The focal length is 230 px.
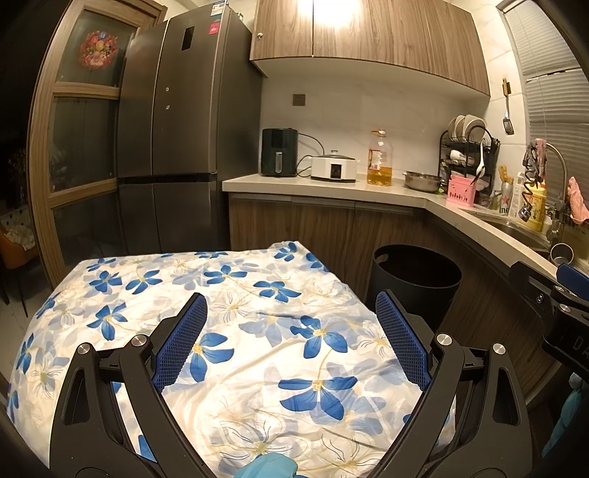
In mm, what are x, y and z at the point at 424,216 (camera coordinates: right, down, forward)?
(626, -84, 928)

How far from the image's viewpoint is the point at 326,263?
3.579 feet

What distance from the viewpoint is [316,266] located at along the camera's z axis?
0.581 meters

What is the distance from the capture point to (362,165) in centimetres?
142.2

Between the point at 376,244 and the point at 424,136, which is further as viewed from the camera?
the point at 424,136

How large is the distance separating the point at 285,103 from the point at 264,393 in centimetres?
159.3

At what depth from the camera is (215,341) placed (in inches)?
12.06

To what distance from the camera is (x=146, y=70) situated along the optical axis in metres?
0.768

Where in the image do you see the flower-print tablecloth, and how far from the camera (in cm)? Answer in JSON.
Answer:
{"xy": [221, 294], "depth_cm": 42.3}

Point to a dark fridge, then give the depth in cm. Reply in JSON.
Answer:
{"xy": [184, 147], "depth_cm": 88.6}

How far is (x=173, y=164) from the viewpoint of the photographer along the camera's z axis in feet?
3.016

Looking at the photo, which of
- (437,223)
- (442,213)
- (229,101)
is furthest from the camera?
(229,101)

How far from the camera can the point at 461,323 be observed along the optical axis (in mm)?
513

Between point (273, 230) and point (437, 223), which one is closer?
point (437, 223)

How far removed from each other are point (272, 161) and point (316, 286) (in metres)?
0.931

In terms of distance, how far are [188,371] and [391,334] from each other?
0.928ft

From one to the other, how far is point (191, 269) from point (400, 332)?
51.4 cm

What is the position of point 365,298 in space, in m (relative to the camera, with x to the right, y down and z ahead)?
(0.393, 0.347, 1.127)

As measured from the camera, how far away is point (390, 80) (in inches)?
43.95
